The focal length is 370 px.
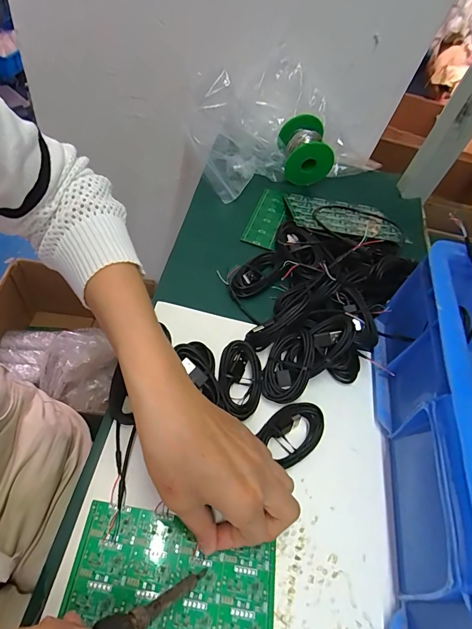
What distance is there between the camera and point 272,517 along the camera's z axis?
268mm

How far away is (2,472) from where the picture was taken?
33.4 cm

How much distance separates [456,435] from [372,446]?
0.117 metres

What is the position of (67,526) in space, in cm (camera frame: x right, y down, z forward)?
(-13.0, 16.3, 26.6)

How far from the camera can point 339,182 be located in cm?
59.6

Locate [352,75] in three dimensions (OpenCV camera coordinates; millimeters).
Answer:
(185, -387, 621)

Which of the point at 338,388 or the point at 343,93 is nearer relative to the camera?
the point at 338,388

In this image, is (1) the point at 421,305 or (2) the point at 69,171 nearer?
(2) the point at 69,171

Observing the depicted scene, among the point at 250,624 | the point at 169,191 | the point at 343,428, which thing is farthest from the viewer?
the point at 169,191

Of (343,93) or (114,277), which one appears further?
(343,93)

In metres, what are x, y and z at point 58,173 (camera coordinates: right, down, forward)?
(-0.141, -0.112, 0.280)

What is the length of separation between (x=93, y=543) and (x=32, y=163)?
28.3 centimetres

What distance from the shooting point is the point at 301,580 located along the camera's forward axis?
271 mm

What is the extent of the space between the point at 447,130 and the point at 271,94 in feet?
0.864

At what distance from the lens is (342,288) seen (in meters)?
0.391

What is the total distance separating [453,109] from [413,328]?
0.313 metres

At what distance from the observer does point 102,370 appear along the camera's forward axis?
0.990 metres

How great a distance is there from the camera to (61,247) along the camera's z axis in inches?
11.33

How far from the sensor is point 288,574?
272mm

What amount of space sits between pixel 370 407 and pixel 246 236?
0.829ft

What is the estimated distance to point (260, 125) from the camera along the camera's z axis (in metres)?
0.582

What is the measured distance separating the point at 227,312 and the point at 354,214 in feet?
0.805

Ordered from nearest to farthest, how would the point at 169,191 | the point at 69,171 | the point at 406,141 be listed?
the point at 69,171 → the point at 169,191 → the point at 406,141
